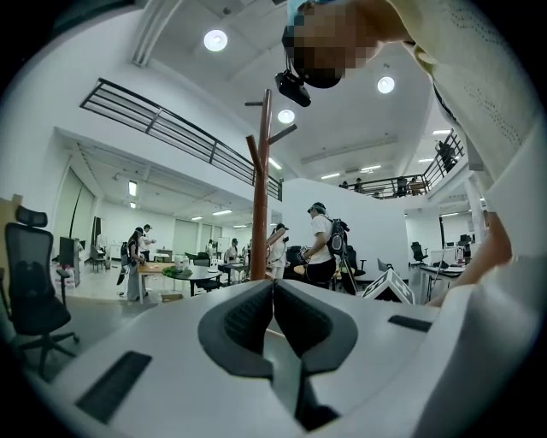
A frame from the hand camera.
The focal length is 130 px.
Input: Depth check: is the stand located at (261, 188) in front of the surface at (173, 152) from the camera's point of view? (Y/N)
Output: Y
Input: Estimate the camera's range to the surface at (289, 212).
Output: It's about 506.6 centimeters away.
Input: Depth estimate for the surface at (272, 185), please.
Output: Somewhere near 534.6 centimeters.
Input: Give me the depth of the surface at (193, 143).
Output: Around 258.5 centimeters.
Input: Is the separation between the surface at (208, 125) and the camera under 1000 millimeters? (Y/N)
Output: N
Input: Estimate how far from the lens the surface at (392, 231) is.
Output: 294.7 centimeters or so.
